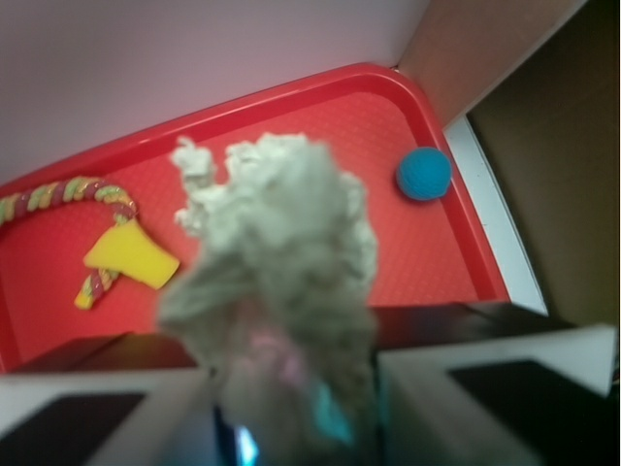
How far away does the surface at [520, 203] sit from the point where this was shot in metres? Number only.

0.270

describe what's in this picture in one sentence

A gripper holds a crumpled white paper-like or cloth-like item over a red tray with a small blue ball and a multicoloured braided rope that has a yellow piece on it.

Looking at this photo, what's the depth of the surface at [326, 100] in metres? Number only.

0.275

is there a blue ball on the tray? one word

Yes

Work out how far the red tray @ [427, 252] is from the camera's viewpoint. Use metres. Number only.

0.262

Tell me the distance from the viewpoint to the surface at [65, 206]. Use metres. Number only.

0.256

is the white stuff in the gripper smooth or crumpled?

It's crumpled.

